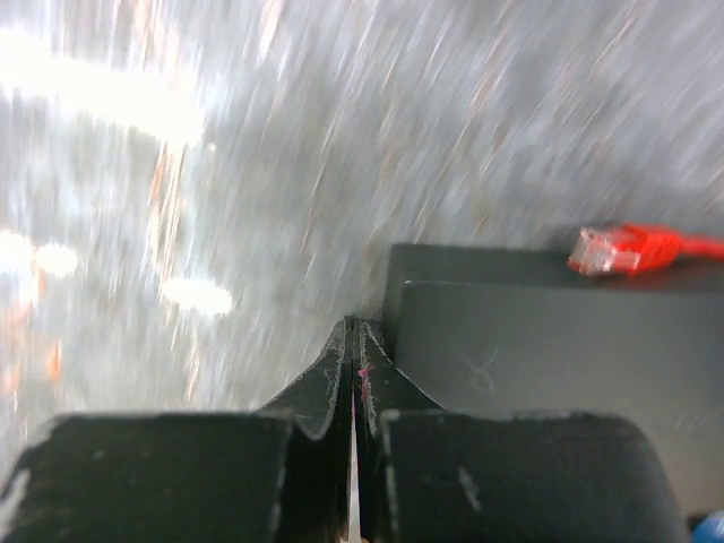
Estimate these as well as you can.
Prompt: Depth ordering question: point (259,106) in front of point (712,377) relative to the camera? Write 1 for yes and 0 for no.
Response: 1

Prompt: In three-dimensional space, how far apart are point (132,136) and point (588,72)? Round it. Don't use digits.
Response: Twelve centimetres

Prompt: How far are point (712,377) and point (259,106) from each other? Round it. Don't use digits.
Response: Sixteen centimetres

